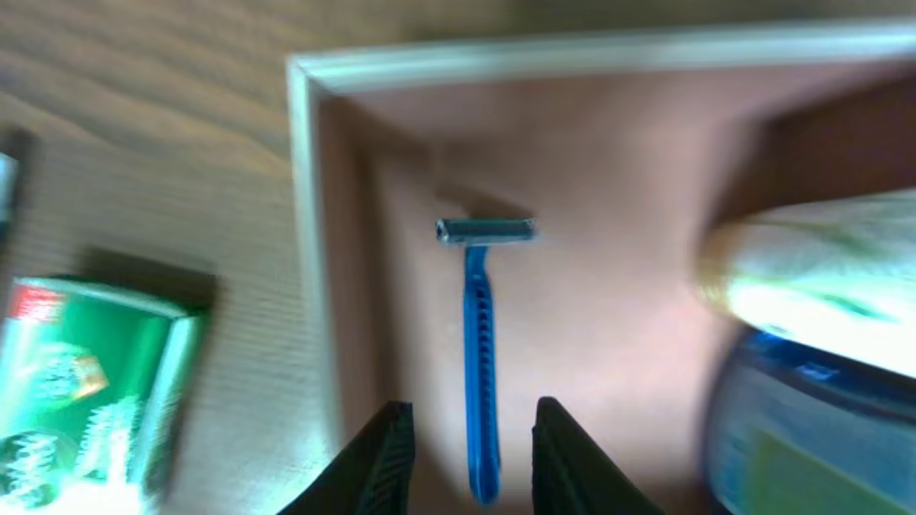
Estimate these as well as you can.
The sideways correction needed to align the end effector with the box at (100, 341) is five inches to the left.
Distance from the claw tips to the blue razor is estimated at four inches.
